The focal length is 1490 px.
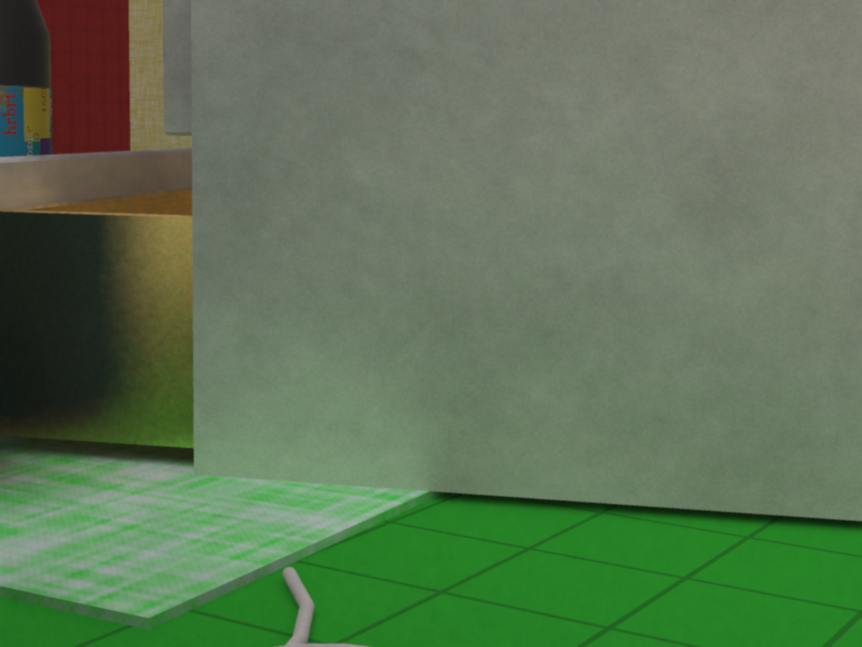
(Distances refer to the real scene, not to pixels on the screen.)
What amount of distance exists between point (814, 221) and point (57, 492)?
0.21 m

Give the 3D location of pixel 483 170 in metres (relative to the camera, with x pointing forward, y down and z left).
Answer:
(0.396, -0.041, -0.014)

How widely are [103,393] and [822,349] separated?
0.21 meters

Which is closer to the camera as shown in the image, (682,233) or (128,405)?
(682,233)

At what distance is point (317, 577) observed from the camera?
341 millimetres

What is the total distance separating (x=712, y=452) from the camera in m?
0.39

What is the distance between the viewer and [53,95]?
3.52m

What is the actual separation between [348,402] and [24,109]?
30.2 centimetres

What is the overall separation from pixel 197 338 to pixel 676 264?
135 mm

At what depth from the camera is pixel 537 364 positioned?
40.0cm

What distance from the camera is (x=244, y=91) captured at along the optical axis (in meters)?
0.41

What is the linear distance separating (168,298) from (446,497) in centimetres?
9.9

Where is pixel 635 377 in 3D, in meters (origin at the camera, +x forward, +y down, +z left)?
(0.395, 0.014, -0.054)

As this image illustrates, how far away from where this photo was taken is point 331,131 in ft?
1.32

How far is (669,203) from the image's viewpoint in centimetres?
38.7

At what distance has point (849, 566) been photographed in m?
0.36

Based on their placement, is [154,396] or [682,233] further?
[154,396]

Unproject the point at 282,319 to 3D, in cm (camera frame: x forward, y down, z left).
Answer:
(41.4, -0.1, 4.1)

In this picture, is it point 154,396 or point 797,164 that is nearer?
point 797,164

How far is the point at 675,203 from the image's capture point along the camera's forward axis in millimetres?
387

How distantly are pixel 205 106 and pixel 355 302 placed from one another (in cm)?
6.8
